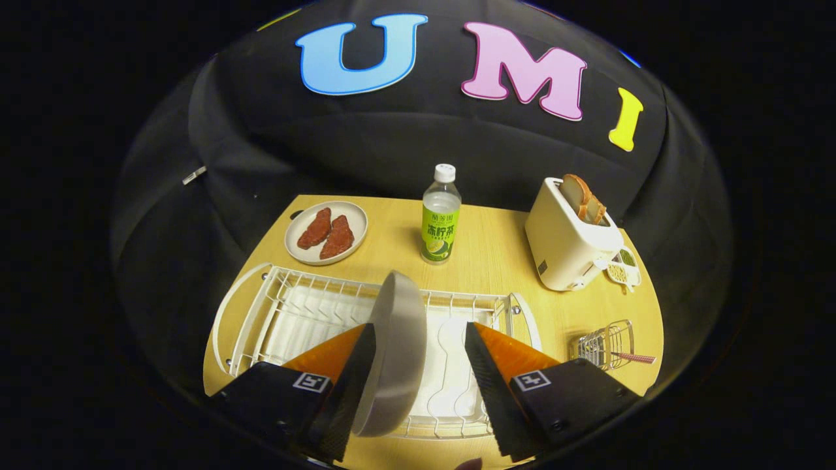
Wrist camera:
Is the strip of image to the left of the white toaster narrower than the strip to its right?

no

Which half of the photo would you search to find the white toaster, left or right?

right

